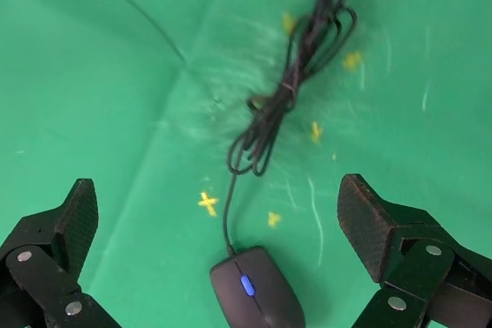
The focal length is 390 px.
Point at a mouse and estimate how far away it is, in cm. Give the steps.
Pixel: (257, 293)
Edge pixels: (224, 314), (287, 283)
Apparent size = √((287 - 224)² + (314 - 283)²) = 70 px
Actual size ≈ 5.8 cm
Distance from the camera = focal length · actual size / apparent size = 390 · 5.8 / 70 = 32.3 cm
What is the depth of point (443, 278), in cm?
8.9
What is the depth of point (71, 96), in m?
0.268
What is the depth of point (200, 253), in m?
0.320
